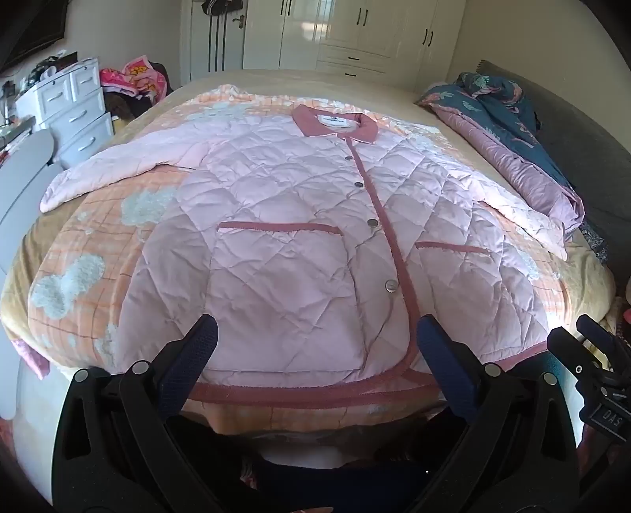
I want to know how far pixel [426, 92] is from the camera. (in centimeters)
Estimated at 119 centimeters.
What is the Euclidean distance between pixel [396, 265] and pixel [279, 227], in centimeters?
It comes to 14 centimeters.
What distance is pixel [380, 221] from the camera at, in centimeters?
Approximately 33 centimeters.
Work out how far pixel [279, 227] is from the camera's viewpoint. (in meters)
Roughly 0.28 meters from the viewpoint.
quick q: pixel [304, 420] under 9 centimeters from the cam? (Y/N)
N
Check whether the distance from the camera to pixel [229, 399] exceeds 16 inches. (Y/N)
N
